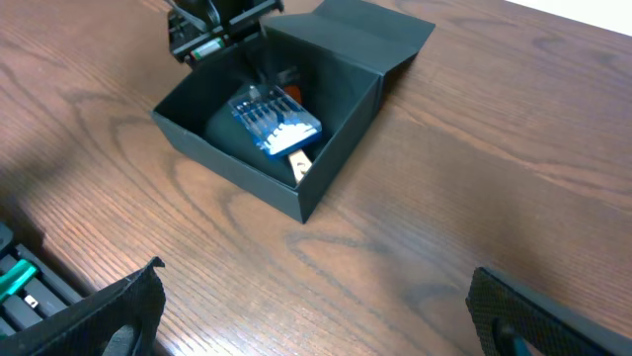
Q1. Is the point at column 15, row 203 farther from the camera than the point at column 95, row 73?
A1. No

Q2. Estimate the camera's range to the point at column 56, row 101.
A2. 47.0 cm

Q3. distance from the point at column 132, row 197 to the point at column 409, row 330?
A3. 34.5 cm

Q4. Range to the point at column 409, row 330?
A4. 30.8 cm

